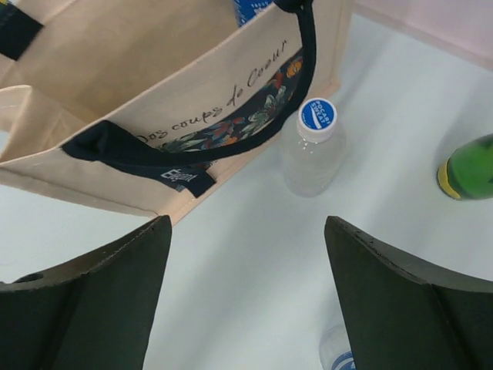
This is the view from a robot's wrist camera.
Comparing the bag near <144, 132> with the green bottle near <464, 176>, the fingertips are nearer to the bag.
